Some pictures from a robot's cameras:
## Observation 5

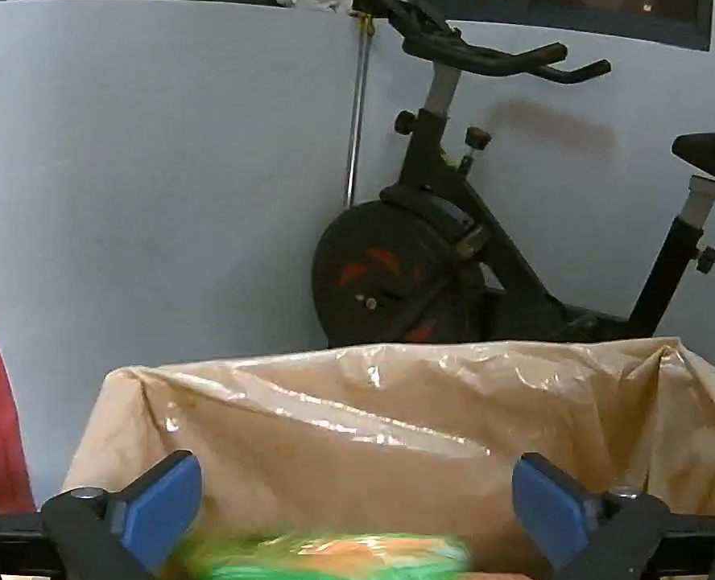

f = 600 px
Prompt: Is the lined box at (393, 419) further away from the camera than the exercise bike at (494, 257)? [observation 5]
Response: No.

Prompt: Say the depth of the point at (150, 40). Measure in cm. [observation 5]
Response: About 106.1 centimetres from the camera.

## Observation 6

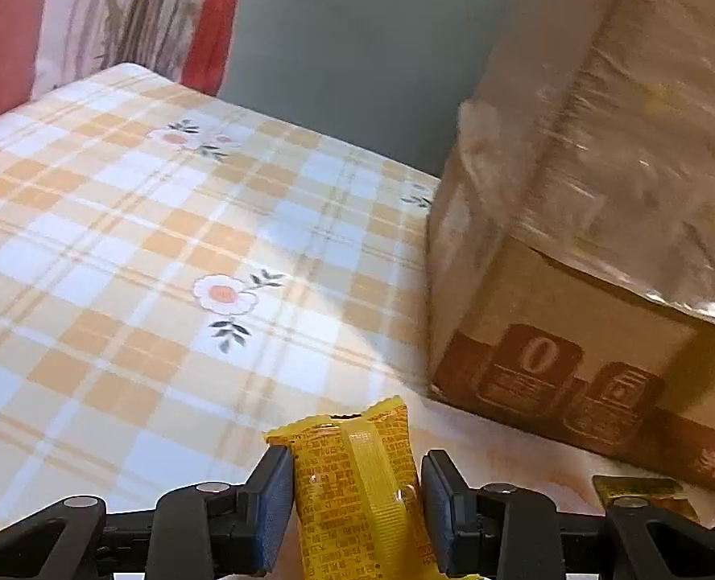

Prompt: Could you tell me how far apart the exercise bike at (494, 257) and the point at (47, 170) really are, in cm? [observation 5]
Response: About 89.0 centimetres, straight-line.

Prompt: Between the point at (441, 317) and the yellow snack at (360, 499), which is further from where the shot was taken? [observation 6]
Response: The point at (441, 317) is the more distant one.

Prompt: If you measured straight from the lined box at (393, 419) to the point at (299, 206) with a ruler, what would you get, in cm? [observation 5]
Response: Looks like 126.9 centimetres.

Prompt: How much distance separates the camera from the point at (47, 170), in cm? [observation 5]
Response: It's roughly 93.8 centimetres from the lens.

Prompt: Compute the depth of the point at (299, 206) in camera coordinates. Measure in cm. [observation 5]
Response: It's about 151.5 centimetres away.

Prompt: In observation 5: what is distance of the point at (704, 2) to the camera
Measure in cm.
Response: I'd estimate 106.7 centimetres.

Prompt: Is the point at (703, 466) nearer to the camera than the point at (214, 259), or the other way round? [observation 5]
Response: Should be the point at (703, 466).

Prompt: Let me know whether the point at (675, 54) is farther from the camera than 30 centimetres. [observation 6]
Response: No.

